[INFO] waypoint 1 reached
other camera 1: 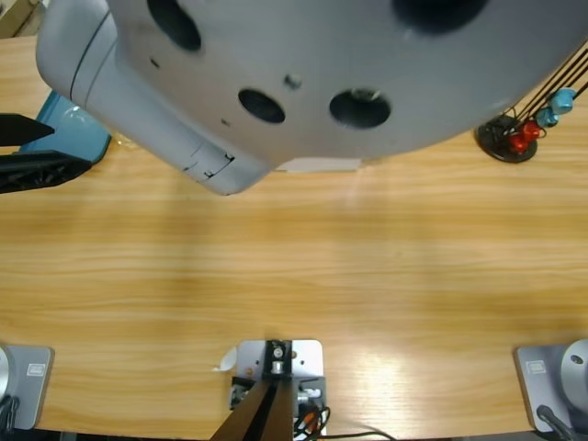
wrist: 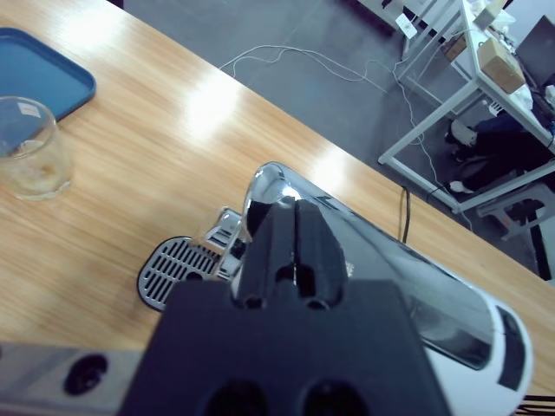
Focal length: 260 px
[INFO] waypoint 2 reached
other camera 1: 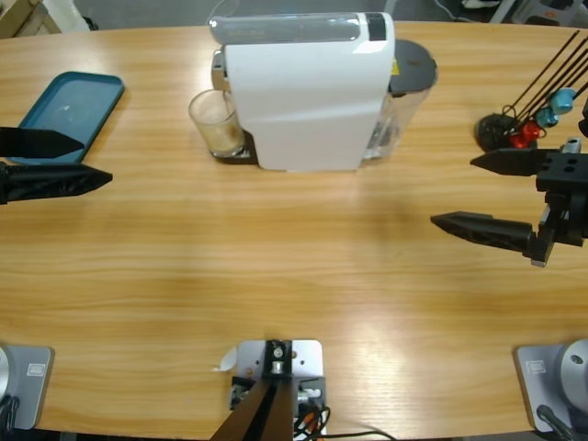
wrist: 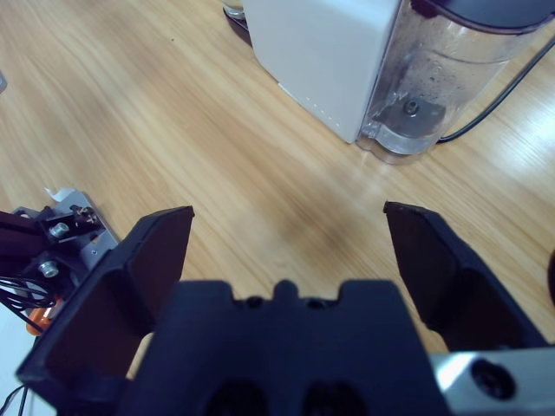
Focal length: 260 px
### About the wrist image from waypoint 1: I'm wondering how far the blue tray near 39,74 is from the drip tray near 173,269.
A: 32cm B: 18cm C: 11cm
A

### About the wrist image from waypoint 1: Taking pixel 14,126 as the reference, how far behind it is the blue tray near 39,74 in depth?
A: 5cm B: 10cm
B

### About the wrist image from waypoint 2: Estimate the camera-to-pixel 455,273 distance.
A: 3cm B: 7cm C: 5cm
B

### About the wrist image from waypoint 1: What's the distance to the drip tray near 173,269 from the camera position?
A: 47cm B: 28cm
B

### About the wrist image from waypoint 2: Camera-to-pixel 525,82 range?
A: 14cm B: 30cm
B

